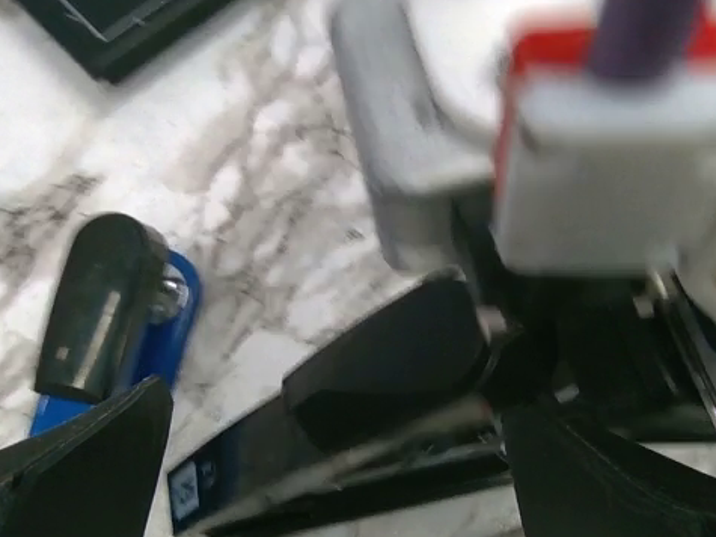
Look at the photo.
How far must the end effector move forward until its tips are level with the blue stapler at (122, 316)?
1.8 inches forward.
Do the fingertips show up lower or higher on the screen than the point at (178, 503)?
The fingertips are higher in the 2D image.
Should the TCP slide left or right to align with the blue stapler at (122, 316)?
Pretty sure it's left.
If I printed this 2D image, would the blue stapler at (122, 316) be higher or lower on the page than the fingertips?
In the 2D image, the blue stapler at (122, 316) appears higher than the fingertips.
